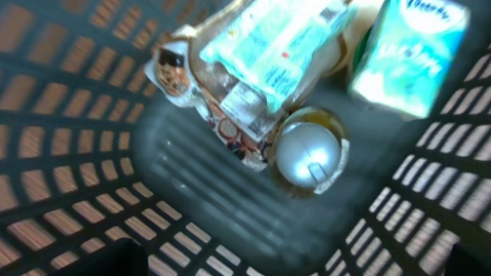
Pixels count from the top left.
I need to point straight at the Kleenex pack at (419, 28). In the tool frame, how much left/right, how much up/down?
right 8.0 cm, up 5.1 cm

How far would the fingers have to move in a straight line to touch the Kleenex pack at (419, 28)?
16.6 cm

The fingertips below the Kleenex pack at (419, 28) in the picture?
yes

